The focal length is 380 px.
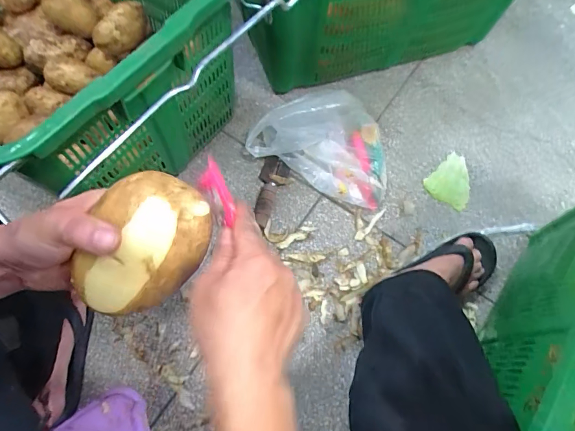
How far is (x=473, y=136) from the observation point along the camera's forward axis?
890 mm

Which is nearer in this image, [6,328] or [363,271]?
[6,328]

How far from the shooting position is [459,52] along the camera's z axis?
0.985 metres

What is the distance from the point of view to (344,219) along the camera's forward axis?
810mm

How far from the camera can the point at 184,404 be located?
67.0 centimetres

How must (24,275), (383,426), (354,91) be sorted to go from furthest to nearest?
(354,91) → (383,426) → (24,275)

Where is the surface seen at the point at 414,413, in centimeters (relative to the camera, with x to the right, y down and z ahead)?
(12.3, 19.1, 36.0)

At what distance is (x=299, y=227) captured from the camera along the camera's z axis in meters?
0.795

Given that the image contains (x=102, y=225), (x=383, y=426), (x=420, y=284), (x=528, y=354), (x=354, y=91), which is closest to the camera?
(x=102, y=225)

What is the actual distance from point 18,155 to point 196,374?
1.513 ft

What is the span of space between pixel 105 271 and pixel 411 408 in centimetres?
30.9

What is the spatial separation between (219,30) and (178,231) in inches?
18.41

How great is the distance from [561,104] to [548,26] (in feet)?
0.763

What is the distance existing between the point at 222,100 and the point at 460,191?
0.553 meters

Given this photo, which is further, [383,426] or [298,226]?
[298,226]

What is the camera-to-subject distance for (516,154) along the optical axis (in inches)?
34.53

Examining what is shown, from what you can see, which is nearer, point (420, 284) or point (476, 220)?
point (420, 284)

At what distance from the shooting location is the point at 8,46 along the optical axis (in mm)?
795

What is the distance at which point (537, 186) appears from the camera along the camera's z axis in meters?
0.857

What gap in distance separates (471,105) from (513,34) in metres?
0.262

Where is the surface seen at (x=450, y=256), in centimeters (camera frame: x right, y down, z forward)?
(29.8, 7.6, 68.7)

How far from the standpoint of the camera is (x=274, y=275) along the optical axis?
0.280 m

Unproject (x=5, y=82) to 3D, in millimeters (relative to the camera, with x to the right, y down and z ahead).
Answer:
(-597, -281, 812)
